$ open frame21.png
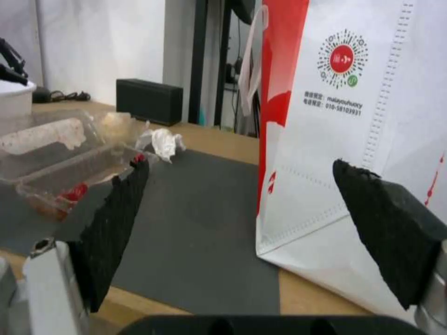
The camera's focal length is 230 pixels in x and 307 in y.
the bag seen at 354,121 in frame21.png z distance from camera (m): 0.228
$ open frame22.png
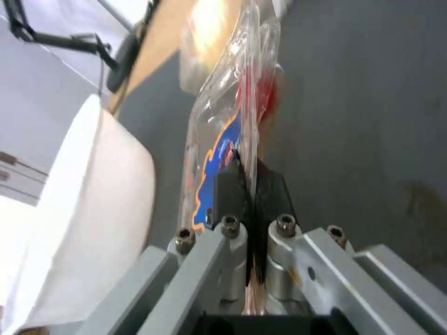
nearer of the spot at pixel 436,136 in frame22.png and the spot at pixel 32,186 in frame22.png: spot at pixel 436,136 in frame22.png
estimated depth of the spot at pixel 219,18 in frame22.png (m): 0.213
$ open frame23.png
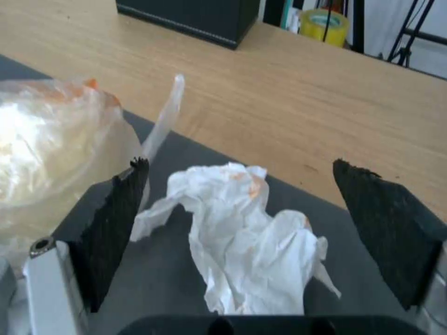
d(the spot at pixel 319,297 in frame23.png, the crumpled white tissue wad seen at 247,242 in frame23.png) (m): 0.055
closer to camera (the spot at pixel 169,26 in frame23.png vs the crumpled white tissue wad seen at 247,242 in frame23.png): crumpled white tissue wad seen at 247,242 in frame23.png
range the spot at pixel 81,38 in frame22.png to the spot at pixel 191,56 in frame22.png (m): 0.575
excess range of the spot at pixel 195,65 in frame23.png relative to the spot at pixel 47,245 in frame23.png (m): 0.199
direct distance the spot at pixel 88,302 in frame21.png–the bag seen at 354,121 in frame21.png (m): 0.243
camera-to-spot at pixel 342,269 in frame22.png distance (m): 0.069
